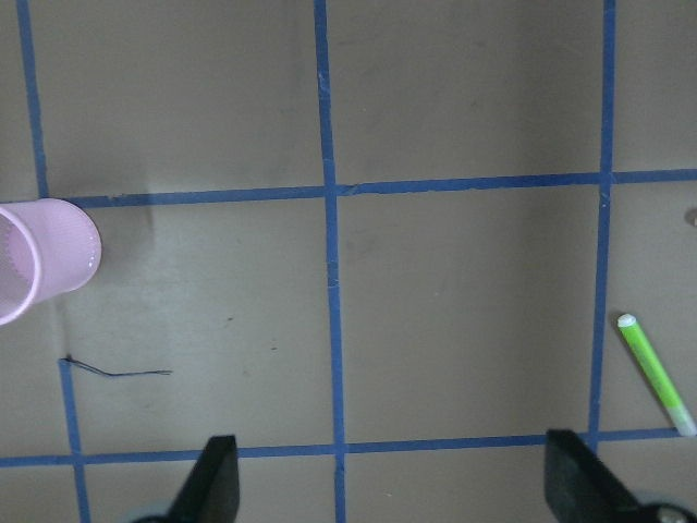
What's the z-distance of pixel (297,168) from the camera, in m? 0.431 m
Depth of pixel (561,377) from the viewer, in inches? 18.2 in
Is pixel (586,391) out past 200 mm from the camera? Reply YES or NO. YES
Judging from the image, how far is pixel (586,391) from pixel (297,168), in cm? 33.0 cm
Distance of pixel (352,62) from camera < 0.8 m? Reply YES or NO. YES
